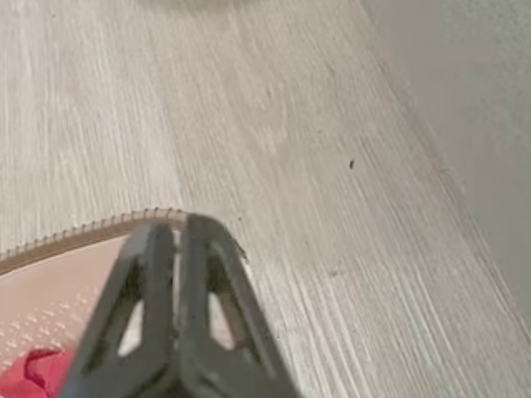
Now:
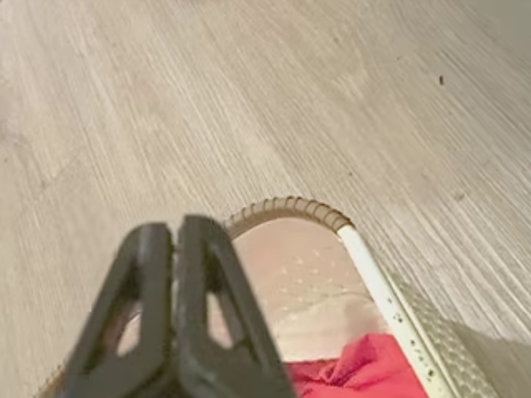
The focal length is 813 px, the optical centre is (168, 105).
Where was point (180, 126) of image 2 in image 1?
[87, 115]
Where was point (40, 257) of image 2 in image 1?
out of view
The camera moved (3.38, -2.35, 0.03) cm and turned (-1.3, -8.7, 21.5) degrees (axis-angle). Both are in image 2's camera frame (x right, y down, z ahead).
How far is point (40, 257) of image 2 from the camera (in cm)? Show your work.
Same point in image 1: out of view, so can't triangulate
Estimated depth ≈ 86.5 cm
